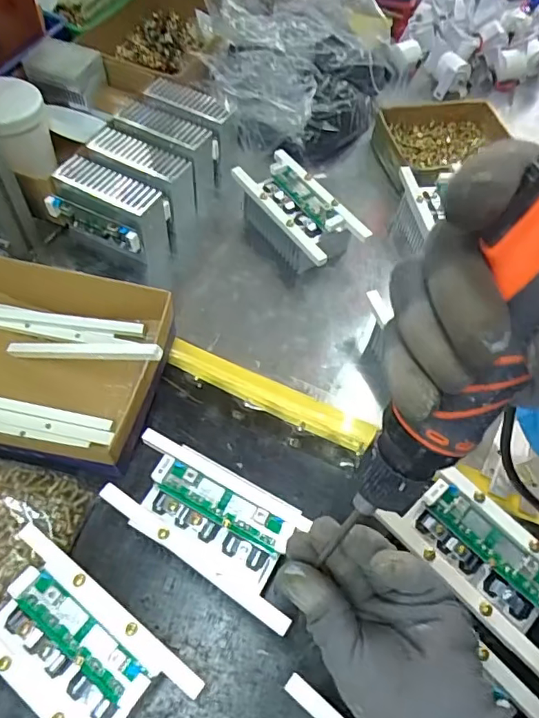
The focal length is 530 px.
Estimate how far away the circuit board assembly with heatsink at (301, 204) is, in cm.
65.2
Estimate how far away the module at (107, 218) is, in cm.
61.1
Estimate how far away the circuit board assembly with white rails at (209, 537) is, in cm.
42.7
